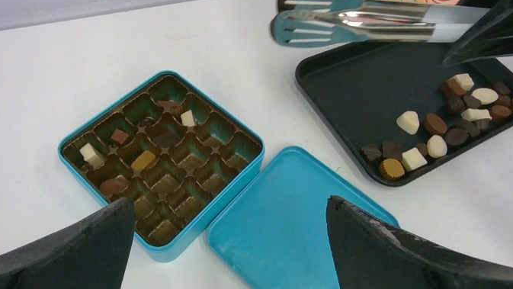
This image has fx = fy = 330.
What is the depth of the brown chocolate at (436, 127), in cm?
44.9
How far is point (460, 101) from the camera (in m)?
0.51
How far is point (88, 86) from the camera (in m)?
0.49
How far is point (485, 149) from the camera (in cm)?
48.9
